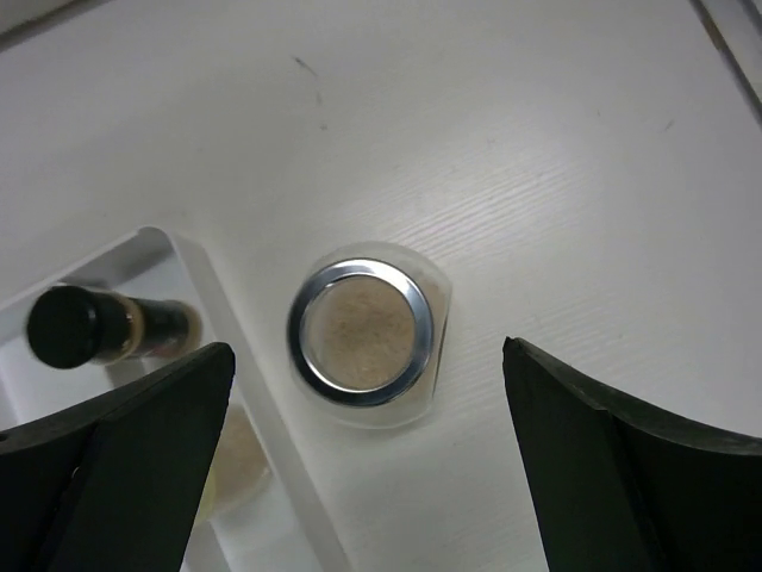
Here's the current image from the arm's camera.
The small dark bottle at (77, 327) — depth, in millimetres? Roughly 222 mm.
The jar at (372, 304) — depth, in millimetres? Roughly 302 mm.
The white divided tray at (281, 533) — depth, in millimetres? Roughly 306 mm.
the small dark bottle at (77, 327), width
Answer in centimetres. Roughly 3.6 cm.
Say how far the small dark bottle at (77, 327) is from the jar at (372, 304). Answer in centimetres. Roughly 16.0 cm.
